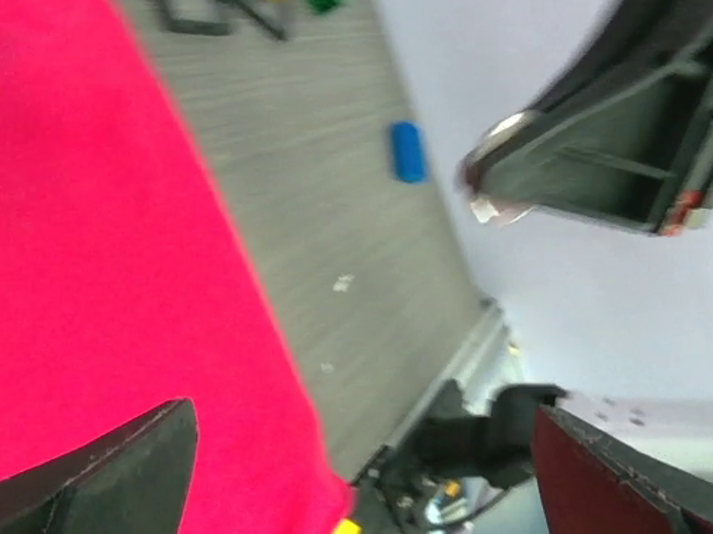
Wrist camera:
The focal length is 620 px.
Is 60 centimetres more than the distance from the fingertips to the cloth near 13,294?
Yes
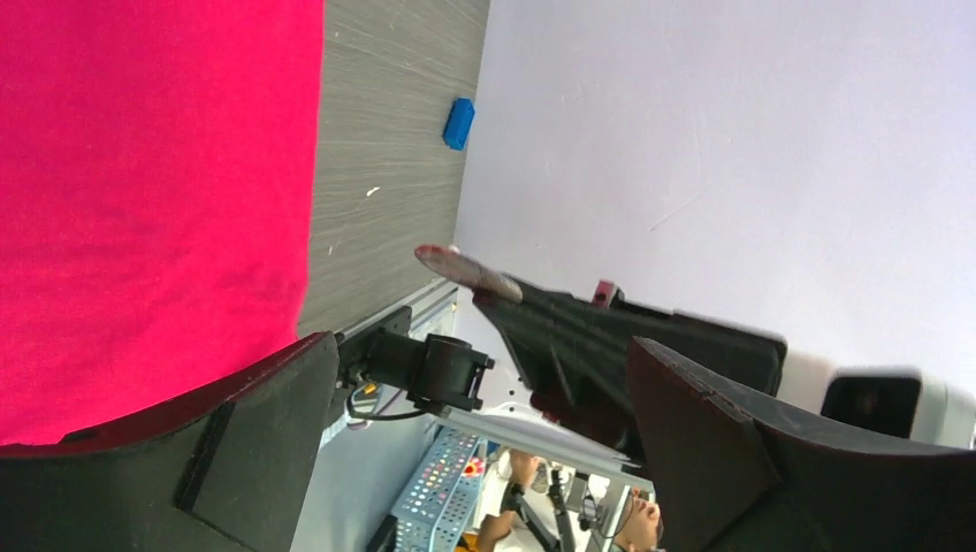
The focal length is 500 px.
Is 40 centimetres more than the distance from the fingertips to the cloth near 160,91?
Yes
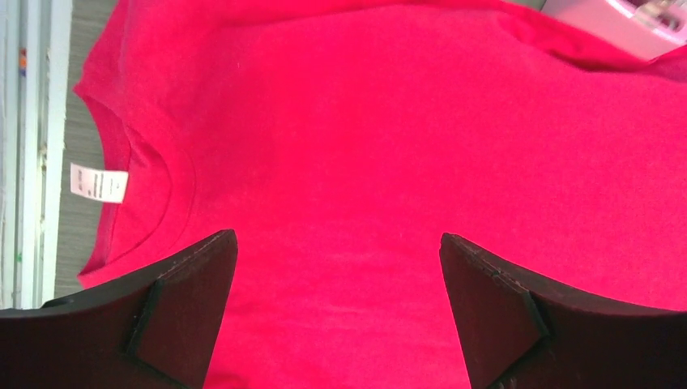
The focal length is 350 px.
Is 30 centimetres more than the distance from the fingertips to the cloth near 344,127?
Yes
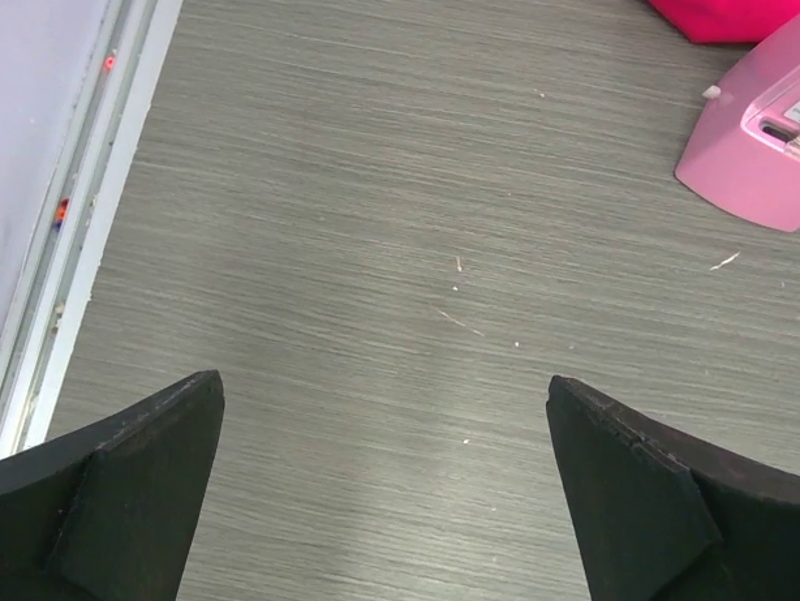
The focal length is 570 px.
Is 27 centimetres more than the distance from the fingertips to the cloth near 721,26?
No
